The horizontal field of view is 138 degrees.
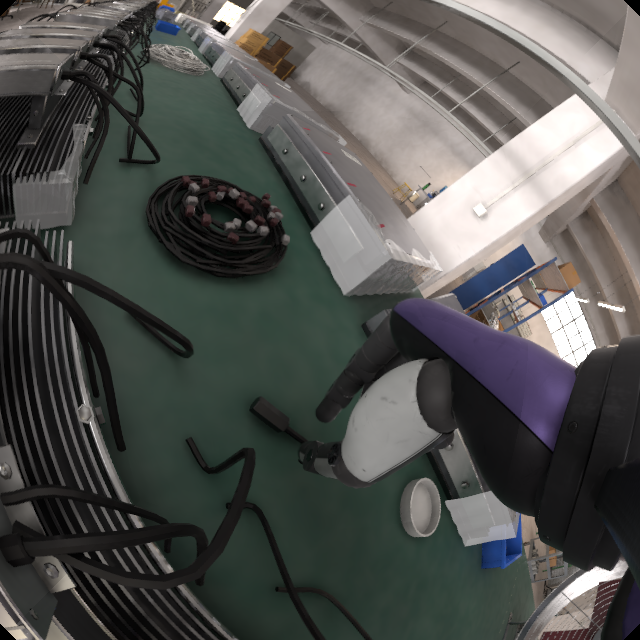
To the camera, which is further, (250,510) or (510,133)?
(510,133)

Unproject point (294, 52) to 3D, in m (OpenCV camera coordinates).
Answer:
(-1.423, -14.929, 9.421)

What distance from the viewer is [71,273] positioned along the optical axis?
88 mm

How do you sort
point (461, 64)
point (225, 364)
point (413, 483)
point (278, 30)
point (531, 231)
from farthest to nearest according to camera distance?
point (278, 30), point (531, 231), point (461, 64), point (413, 483), point (225, 364)

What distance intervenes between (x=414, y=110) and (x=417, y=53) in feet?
8.321

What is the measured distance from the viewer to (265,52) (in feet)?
13.001

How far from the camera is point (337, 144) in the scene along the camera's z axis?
2.484ft

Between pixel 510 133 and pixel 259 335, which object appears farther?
pixel 510 133

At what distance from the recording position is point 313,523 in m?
0.250

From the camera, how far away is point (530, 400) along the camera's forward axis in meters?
0.067

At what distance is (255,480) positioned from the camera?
241 millimetres

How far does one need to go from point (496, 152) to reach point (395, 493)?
2.400 meters

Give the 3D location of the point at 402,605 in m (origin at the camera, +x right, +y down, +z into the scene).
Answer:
(0.131, 0.454, 0.231)

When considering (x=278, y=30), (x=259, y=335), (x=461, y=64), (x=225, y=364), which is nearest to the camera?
(x=225, y=364)

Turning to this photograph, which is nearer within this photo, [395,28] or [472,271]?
[395,28]

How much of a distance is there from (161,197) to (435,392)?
1.427ft

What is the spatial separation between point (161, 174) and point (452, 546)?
36.13 inches

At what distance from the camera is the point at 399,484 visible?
373 millimetres

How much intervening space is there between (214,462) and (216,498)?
0.038m

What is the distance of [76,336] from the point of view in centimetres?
13.4

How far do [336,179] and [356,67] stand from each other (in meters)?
14.179

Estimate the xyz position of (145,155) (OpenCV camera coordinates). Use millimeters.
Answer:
(-316, -298, 343)

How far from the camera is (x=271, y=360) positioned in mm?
338
